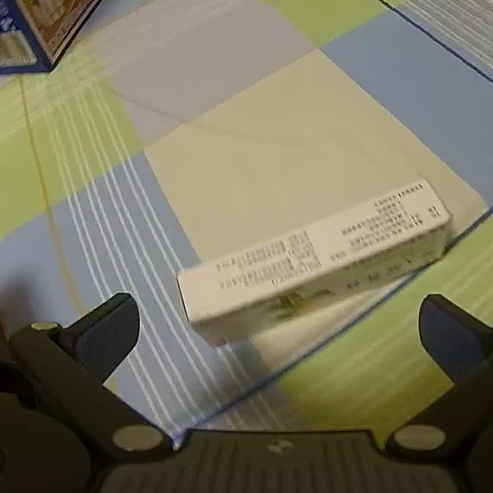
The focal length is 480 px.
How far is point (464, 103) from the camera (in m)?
0.293
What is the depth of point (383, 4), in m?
0.364
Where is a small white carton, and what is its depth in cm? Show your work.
Pixel: (369, 243)
Opposite edges: (186, 315), (449, 213)
Span in the image = √((449 - 186)² + (315 - 213)²) = 282 px
Real span ≈ 12.4 cm
Distance from the camera = focal length · real span / span in the image = 480 · 12.4 / 282 = 21.1 cm
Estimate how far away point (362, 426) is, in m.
0.195
